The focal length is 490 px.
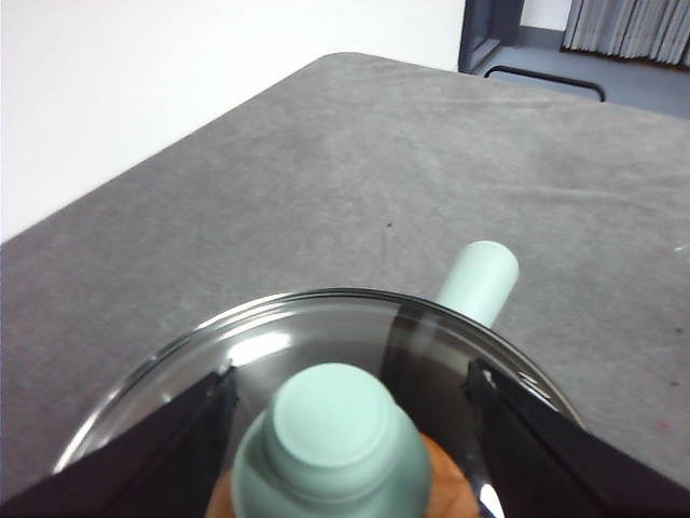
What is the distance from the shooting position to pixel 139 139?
0.533m

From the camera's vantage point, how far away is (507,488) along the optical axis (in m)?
0.098

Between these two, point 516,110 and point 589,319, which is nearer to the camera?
point 589,319

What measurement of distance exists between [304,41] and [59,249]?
18.37 inches

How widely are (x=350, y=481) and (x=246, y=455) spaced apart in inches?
1.18

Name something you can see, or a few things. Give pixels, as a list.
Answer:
- glass [313,324]

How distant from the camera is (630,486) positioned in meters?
0.070

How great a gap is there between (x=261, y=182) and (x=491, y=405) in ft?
1.441

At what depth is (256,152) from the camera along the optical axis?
0.555 metres

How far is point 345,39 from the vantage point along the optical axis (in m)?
0.815

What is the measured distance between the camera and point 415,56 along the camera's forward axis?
3.559ft

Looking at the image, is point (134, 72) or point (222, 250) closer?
point (222, 250)

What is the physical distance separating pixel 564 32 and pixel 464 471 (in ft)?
11.055

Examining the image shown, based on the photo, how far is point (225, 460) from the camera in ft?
0.467

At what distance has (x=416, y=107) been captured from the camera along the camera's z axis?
0.639m

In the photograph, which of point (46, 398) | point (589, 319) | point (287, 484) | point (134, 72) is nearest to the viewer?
point (287, 484)

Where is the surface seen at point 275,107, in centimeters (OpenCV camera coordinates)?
(-10.1, -19.8, 64.0)

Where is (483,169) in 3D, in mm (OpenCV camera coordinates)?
(141, -96, 529)
